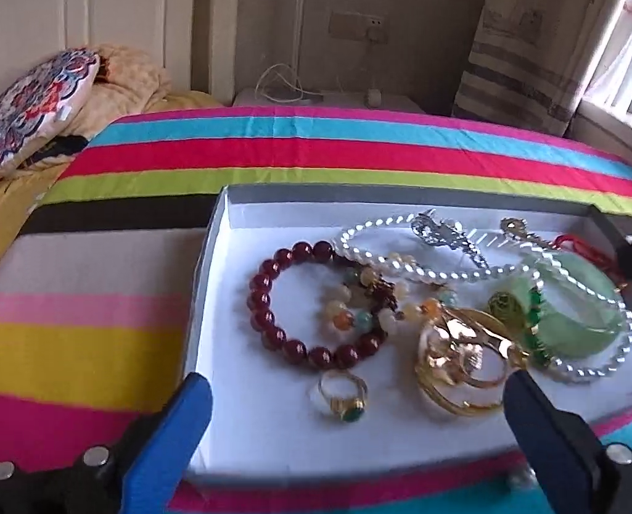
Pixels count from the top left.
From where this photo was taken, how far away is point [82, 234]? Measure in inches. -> 9.4 inches
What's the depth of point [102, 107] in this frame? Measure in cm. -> 70.0 centimetres
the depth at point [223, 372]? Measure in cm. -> 16.2 centimetres
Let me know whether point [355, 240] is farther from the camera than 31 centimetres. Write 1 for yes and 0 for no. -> 0
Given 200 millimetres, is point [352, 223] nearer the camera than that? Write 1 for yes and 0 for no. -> 0
